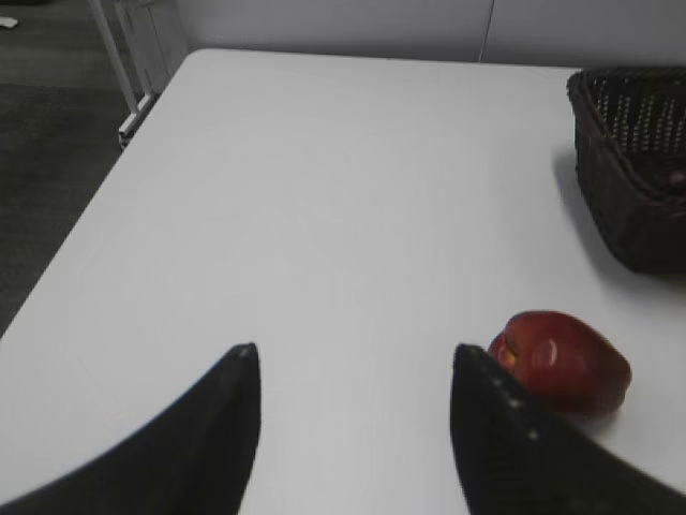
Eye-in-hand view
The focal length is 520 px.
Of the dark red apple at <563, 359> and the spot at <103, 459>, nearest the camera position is the spot at <103, 459>.
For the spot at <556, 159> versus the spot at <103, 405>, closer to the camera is the spot at <103, 405>.
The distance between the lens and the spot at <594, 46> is 678 mm.
